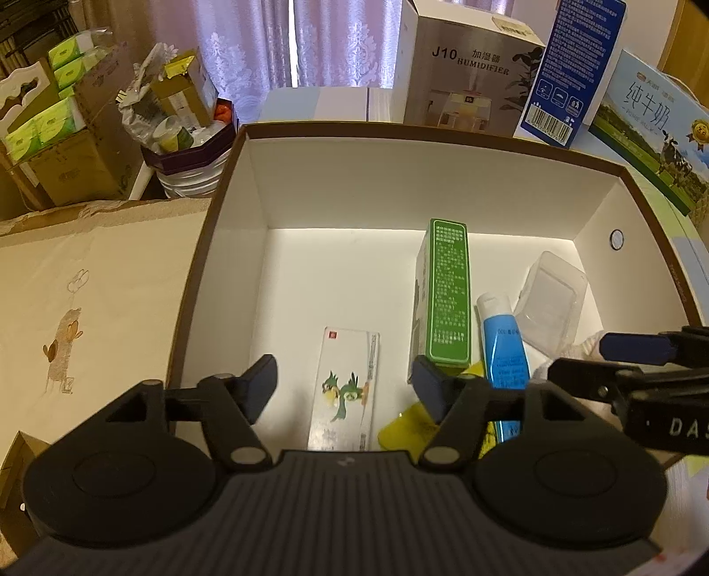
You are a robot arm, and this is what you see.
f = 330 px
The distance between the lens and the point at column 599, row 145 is 17.6 in.
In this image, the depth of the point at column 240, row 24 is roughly 38.1 in.
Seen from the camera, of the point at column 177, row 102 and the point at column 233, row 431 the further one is the point at column 177, row 102.
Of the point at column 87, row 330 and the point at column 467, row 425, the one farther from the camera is the point at column 87, row 330.
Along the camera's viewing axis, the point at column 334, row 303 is 10.6 in out.
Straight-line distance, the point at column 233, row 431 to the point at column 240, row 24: 56.6 in.
